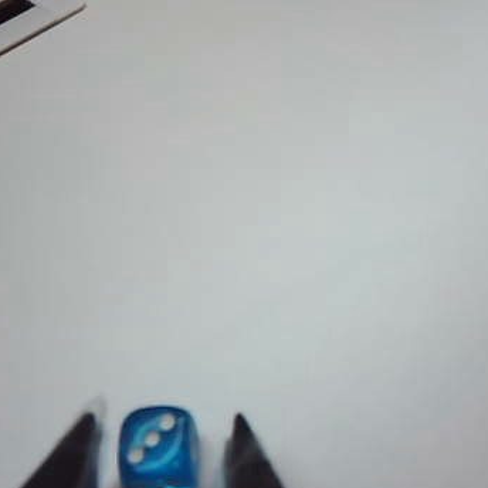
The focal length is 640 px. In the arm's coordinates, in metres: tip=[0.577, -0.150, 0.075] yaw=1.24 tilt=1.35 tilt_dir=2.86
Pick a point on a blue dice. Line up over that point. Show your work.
Blue dice: pixel (159, 456)
Where the gripper would land: (171, 455)
Offset right in the picture ≈ -0.001 m
Offset up in the picture ≈ 0.001 m
Picture right, in the arm's axes = (cos(yaw), sin(yaw)) = (cos(1.24), sin(1.24)) = (0.325, 0.946)
Picture up, in the arm's axes = (-sin(yaw), cos(yaw)) = (-0.946, 0.325)
Move = offset right × picture right + offset up × picture up = -0.001 × (0.325, 0.946) + 0.001 × (-0.946, 0.325) = (-0.001, -0.001) m
Goal = tip + move = (0.577, -0.150) + (-0.001, -0.001) = (0.576, -0.151) m
Distance to move = √((-0.001)² + (-0.001)²) = 0.001 m
Lined up already (within 0.02 m)? 0.001 < 0.02, so yes
